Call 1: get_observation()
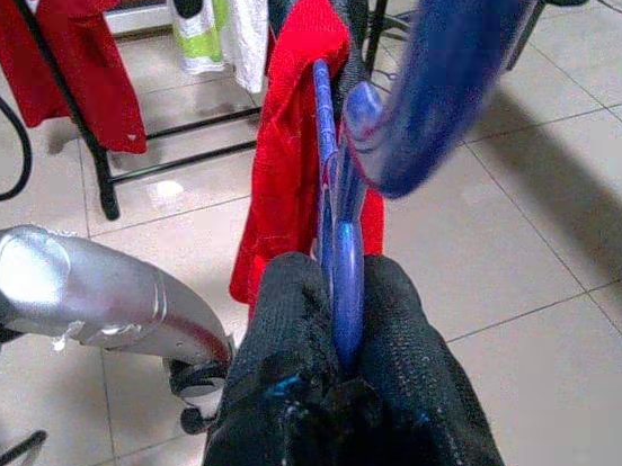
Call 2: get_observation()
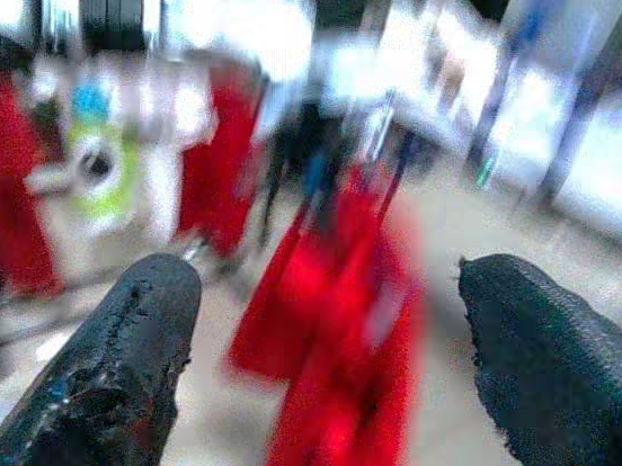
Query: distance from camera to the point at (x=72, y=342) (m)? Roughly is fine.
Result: 0.07 m
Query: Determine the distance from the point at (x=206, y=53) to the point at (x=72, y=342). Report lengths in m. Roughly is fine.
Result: 0.27 m
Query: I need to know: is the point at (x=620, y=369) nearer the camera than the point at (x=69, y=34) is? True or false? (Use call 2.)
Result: True
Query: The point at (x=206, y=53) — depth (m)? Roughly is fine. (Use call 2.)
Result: 0.29 m
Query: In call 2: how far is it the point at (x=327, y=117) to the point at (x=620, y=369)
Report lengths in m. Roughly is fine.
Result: 0.26 m
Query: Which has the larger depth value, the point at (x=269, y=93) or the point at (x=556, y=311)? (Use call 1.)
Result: The point at (x=556, y=311)
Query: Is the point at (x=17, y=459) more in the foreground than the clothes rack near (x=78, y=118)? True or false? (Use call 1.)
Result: True
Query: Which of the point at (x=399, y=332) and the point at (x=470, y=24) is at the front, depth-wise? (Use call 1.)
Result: The point at (x=470, y=24)
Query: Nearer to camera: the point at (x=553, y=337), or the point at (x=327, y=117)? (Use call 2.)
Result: The point at (x=553, y=337)
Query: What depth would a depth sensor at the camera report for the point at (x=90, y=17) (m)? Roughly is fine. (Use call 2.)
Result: 0.28 m
